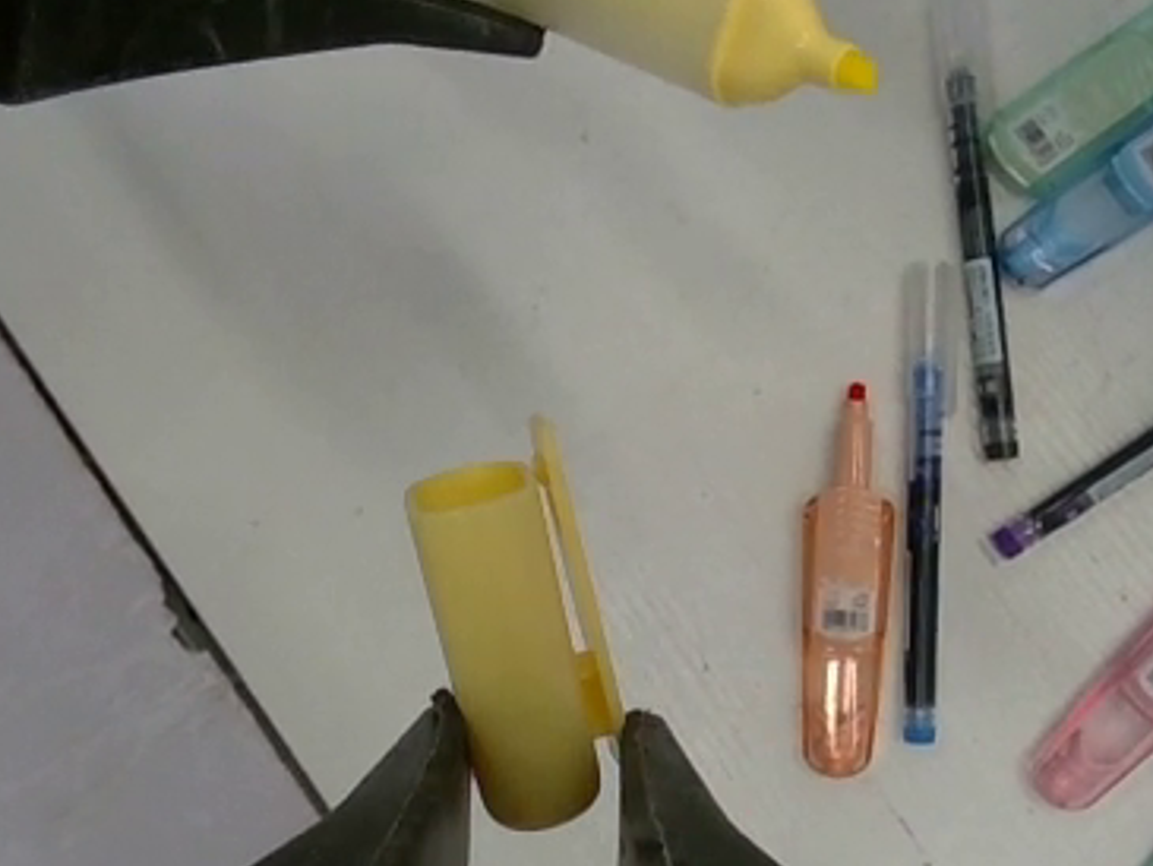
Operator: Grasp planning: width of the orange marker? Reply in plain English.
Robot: 25 mm or so.
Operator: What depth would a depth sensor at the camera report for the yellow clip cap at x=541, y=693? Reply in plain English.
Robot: Around 135 mm.
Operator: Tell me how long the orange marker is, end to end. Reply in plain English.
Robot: I'd guess 114 mm.
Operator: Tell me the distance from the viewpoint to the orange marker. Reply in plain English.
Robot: Looks like 363 mm.
